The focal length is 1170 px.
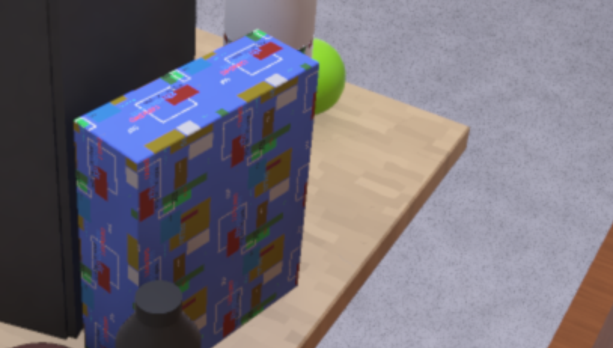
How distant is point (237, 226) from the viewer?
83.4 cm

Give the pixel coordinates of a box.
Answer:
[196,190]

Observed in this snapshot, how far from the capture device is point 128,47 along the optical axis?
0.845m

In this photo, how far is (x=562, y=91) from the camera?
93.39 inches

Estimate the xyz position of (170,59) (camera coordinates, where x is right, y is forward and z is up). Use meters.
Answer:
(-0.111, 0.950, 0.094)

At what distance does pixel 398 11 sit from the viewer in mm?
2577

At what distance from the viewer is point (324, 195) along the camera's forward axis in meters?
1.043

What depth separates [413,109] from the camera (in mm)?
1160

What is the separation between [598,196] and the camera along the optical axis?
2108 millimetres

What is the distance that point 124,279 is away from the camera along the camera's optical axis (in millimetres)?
784
